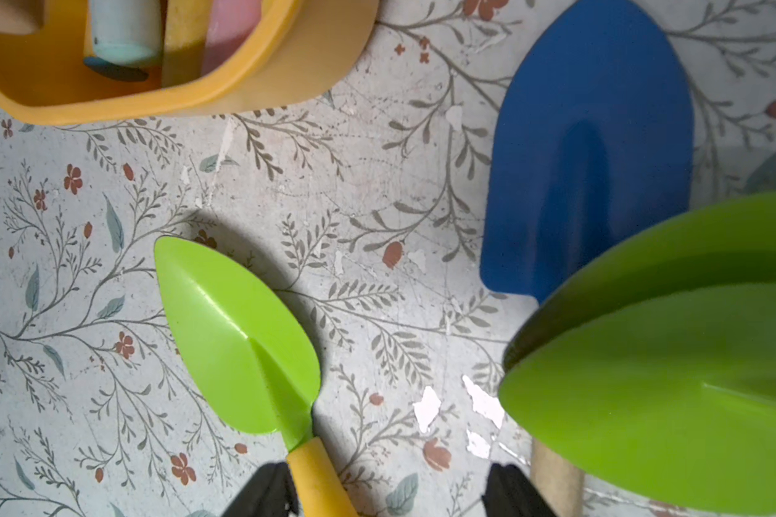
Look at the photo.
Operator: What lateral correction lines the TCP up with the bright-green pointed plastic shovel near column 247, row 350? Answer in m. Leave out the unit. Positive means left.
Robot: 0.072
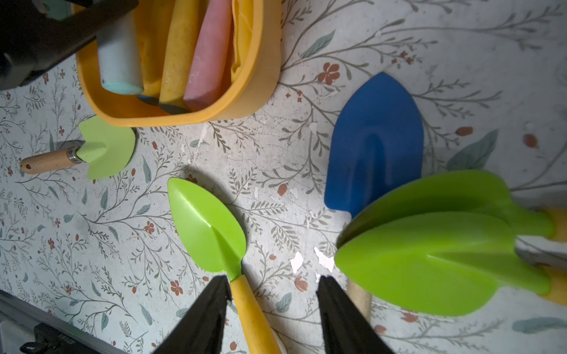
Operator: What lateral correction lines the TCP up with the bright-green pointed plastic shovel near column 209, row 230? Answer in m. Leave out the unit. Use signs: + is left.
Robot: 0.069
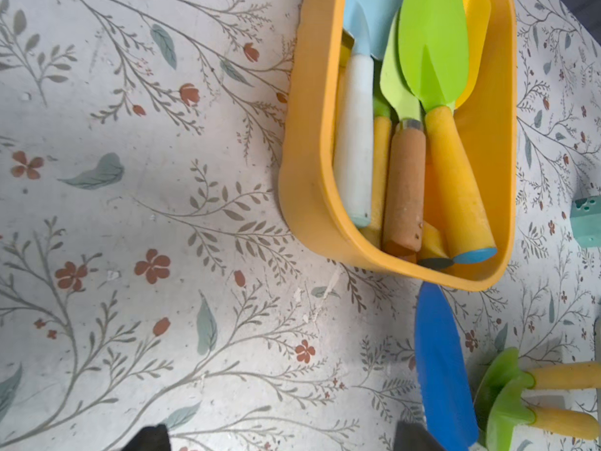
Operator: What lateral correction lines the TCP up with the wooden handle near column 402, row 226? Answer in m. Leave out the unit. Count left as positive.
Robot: -0.076
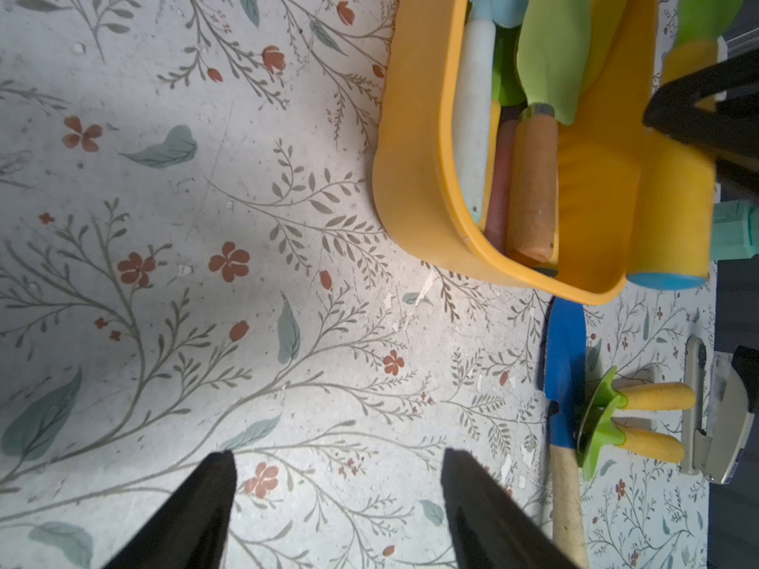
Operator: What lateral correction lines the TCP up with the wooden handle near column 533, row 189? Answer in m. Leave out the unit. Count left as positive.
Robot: -0.109
